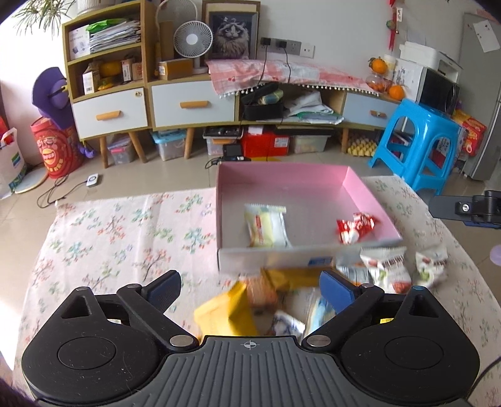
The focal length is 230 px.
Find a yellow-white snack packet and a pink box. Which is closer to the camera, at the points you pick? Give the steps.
Yellow-white snack packet: pixel (266, 225), depth ≈ 32.1 cm
Pink box: pixel (282, 180), depth ≈ 42.4 cm
Depths: 32.1 < 42.4
Closer to the camera: yellow-white snack packet
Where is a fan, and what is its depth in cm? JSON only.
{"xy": [193, 41], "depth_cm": 79.8}
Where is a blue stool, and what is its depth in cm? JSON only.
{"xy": [420, 141], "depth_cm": 81.7}
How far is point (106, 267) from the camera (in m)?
0.274
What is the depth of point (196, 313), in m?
0.235
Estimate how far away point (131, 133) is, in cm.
94.6
